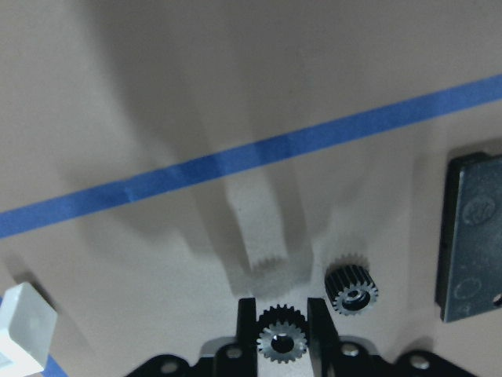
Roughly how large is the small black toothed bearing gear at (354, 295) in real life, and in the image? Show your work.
Actual size: about 2.2 cm
Edge pixels: (340, 268), (362, 311)
Size in pixels = sqrt((362 - 340)^2 + (311 - 268)^2) = 48 px
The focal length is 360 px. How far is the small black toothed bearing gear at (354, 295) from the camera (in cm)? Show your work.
Distance = focal length * actual size / size in pixels = 360 * 2.2 / 48 = 16.5 cm
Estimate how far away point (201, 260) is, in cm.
15.2
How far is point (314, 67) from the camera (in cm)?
12.0
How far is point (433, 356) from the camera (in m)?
0.106
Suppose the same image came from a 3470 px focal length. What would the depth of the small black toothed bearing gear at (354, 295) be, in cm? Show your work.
Distance = focal length * actual size / size in pixels = 3470 * 2.2 / 48 = 159.0 cm
